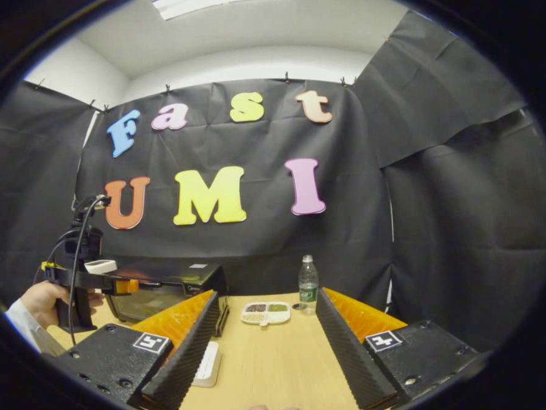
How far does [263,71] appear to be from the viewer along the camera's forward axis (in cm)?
107.1

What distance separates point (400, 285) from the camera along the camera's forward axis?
2.395ft

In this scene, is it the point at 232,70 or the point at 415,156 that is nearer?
the point at 415,156

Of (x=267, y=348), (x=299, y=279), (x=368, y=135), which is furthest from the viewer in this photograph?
(x=368, y=135)

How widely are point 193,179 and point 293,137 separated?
20.95 inches

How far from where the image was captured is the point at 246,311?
57.9 centimetres

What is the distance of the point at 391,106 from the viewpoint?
71.4 cm

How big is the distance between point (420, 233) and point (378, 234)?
23.1 centimetres

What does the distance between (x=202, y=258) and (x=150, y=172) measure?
1.841 ft

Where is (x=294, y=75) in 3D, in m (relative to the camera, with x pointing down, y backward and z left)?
(-1.008, -1.066, -0.160)

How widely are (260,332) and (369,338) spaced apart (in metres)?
0.51

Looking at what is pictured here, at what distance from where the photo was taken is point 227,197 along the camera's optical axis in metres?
0.86

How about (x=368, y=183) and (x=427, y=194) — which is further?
(x=368, y=183)

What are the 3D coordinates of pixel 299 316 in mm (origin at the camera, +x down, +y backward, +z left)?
(404, -534, -91)

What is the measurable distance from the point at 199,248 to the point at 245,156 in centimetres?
52.7

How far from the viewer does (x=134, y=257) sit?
2.499ft

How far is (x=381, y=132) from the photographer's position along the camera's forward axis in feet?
2.74

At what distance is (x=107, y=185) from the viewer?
2.542ft

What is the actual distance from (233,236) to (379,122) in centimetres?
97.3

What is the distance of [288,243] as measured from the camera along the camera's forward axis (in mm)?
833

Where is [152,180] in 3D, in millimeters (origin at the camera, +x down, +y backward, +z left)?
(-149, -840, 597)

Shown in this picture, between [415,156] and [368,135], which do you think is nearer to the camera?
[415,156]

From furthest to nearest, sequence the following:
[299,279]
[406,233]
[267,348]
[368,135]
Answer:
[368,135] > [406,233] > [299,279] > [267,348]
